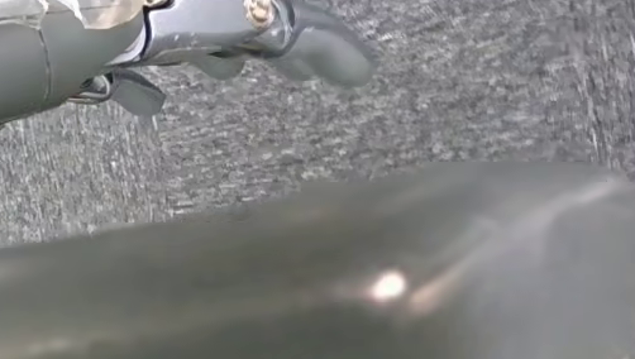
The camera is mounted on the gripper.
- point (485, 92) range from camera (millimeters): 188
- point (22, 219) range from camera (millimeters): 235
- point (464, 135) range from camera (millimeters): 191
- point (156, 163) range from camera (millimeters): 217
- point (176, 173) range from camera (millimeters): 216
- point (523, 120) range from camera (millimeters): 187
